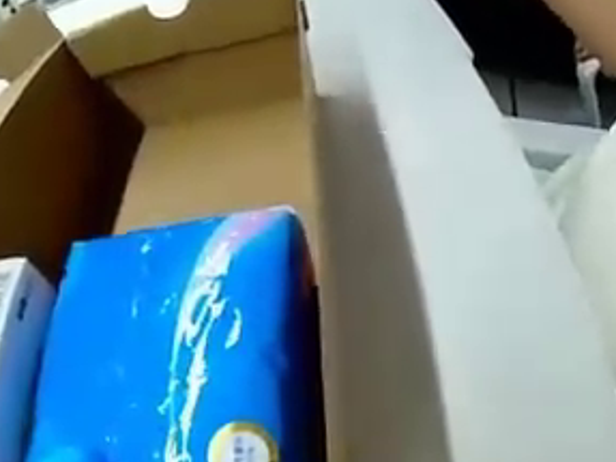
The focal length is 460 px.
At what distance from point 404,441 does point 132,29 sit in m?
0.27

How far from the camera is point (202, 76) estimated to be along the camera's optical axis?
0.916 ft

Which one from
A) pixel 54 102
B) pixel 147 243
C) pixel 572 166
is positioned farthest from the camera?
pixel 572 166

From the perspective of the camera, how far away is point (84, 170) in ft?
0.83

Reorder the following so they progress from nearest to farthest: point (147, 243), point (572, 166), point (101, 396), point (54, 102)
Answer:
point (101, 396) → point (147, 243) → point (54, 102) → point (572, 166)

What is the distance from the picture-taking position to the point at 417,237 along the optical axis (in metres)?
0.22

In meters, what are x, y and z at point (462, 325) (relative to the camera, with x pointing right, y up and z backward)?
(0.067, -0.040, -0.185)

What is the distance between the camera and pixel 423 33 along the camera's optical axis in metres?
0.34

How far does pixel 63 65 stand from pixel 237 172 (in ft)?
0.44

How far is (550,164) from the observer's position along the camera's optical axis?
366 millimetres

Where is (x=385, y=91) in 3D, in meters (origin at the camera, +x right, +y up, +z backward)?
(0.051, 0.095, -0.294)

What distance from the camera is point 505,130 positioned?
258 millimetres

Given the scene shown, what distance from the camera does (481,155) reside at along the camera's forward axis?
24.7 cm

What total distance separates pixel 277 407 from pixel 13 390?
9.8cm

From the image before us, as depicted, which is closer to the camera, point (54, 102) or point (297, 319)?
point (297, 319)

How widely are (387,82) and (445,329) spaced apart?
18.6 centimetres

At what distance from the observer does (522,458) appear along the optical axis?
0.14 meters

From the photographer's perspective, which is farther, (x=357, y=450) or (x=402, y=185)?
(x=402, y=185)

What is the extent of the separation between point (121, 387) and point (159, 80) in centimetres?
21.7

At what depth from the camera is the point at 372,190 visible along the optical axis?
0.786 feet

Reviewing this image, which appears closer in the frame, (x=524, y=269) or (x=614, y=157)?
(x=524, y=269)

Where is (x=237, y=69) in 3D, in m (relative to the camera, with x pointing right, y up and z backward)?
(-0.046, 0.104, -0.278)

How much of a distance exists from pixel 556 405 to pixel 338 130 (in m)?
0.20
